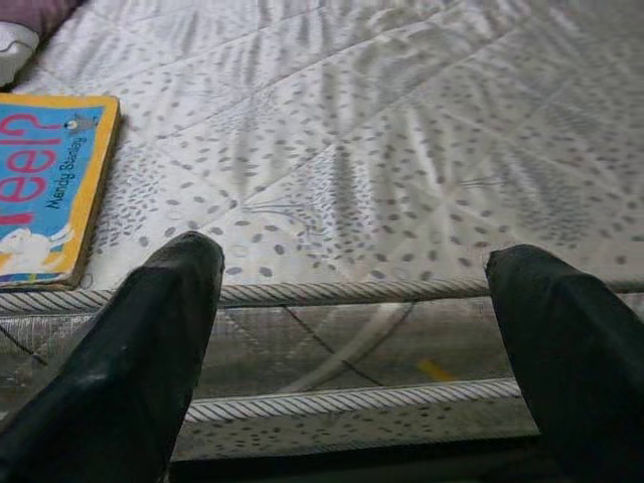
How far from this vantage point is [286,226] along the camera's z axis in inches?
10.25

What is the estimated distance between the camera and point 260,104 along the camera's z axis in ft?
1.157

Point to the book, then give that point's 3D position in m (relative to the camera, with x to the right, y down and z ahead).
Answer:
(45, 186), at (-0.171, -0.031, 0.254)

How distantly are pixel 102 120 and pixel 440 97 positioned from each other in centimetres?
28.7

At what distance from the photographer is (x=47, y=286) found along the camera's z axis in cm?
21.4

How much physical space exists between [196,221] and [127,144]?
9.8cm

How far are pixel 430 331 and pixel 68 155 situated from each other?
258mm

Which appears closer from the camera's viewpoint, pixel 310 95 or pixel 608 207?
pixel 608 207

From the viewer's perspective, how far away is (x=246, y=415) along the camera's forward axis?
248mm

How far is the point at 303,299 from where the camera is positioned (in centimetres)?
22.5

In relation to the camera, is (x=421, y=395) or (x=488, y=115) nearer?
(x=421, y=395)

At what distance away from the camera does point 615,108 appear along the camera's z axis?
398 millimetres

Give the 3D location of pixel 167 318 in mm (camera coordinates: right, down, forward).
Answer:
(-25, 13, 67)

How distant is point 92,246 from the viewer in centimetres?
23.9

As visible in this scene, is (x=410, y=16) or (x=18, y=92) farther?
(x=410, y=16)

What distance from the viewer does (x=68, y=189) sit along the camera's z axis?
10.03 inches

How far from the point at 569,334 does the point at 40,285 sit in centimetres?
23.7

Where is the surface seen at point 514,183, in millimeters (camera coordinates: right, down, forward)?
(144, -40, 307)
